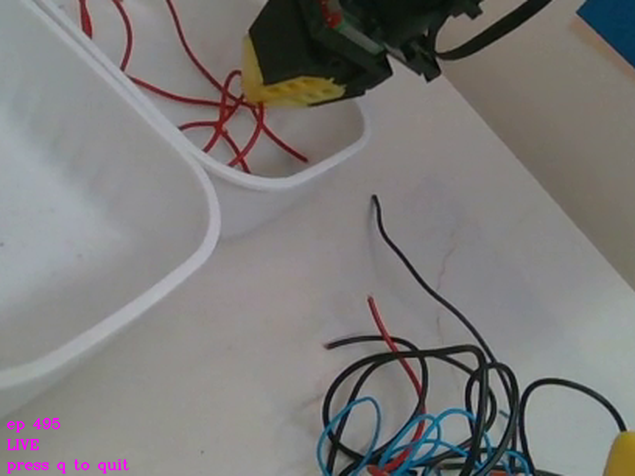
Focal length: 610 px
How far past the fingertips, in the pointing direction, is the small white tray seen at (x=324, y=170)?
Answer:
249 mm.
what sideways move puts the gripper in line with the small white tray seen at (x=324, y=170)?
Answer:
Right 18 mm.
